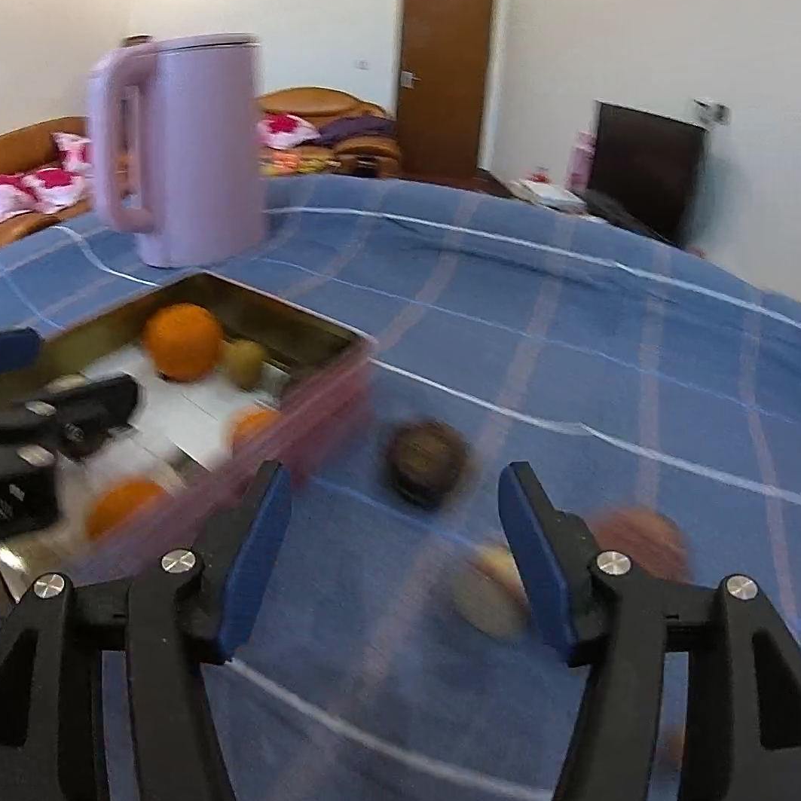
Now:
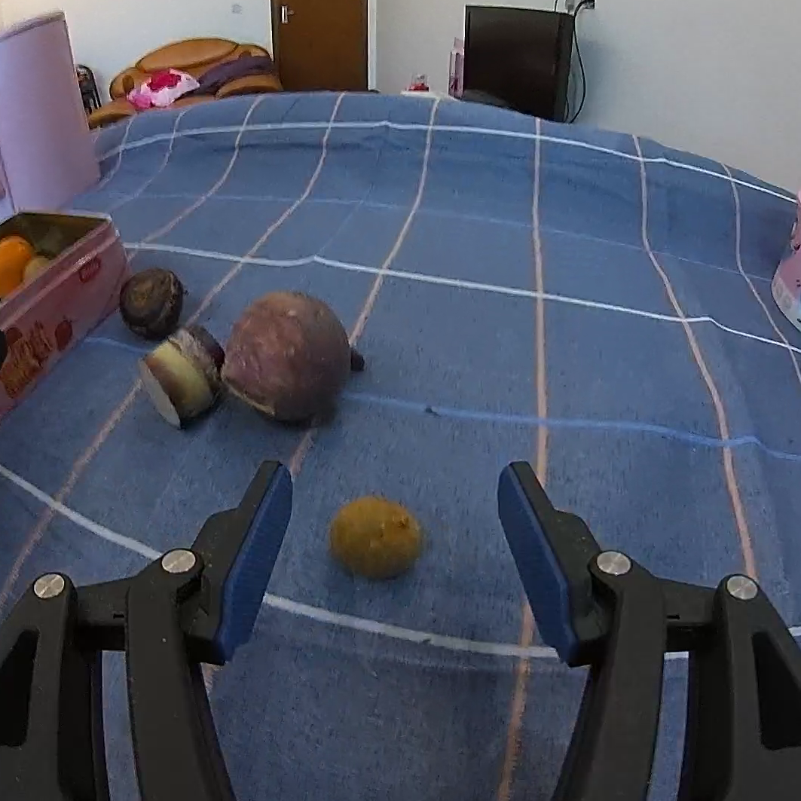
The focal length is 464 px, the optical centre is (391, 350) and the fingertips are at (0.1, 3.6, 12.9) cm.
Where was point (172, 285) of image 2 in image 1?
[460, 451]
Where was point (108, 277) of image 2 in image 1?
[360, 412]
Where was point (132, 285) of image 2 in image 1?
[407, 438]
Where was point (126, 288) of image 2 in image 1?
[399, 441]
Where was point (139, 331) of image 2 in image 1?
[410, 497]
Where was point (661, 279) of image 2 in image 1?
out of view
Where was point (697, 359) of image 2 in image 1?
out of view
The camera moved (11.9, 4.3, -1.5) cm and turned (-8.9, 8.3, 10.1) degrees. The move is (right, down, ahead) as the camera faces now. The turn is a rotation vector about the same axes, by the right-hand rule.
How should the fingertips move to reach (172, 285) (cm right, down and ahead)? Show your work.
In image 1: (460, 451)
Lens distortion: too large to triangulate
Estimated depth ~ 21.5 cm
Right of the camera ~ -11.1 cm
Down from the camera ~ -3.3 cm
From the fingertips = (right, down, depth) - fingertips = (-11.1, -3.3, 21.5) - (0.1, 3.6, 12.9) = (-11.2, -6.9, 8.6) cm
Between the fingers? no
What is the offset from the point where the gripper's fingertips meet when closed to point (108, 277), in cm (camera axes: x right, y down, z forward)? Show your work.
In image 1: (360, 412)
Lens distortion: too large to triangulate
Estimated depth ~ 23.0 cm
Right of the camera ~ -16.4 cm
Down from the camera ~ -4.2 cm
From the fingertips = (right, down, depth) - fingertips = (-16.4, -4.2, 23.0) - (0.1, 3.6, 12.9) = (-16.5, -7.8, 10.1) cm
Between the fingers? no
